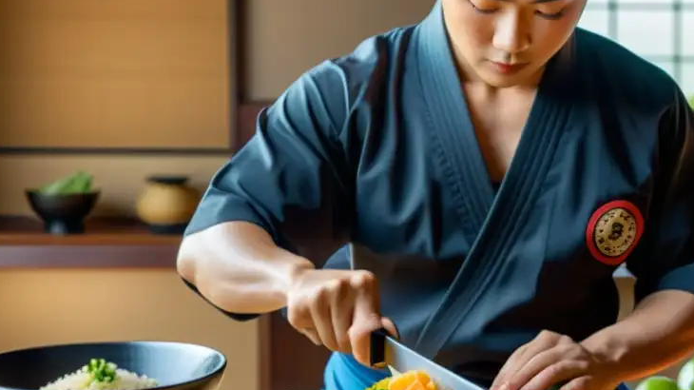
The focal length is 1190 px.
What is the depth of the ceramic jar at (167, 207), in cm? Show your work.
Endpoints: (135, 203), (198, 203)
Physical size ~ 23.7 cm
Size in pixels = 198 - 135 = 63 px
Distance = focal length * physical size / size in pixels = 1190 * 23.7 / 63 = 447.7 cm
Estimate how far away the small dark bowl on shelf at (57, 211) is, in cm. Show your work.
Endpoints: (25, 195), (99, 196)
Physical size ~ 28.0 cm
Size in pixels = sqrt((99 - 25)**2 + (196 - 195)**2) = 74 px
Distance = focal length * physical size / size in pixels = 1190 * 28.0 / 74 = 450.3 cm
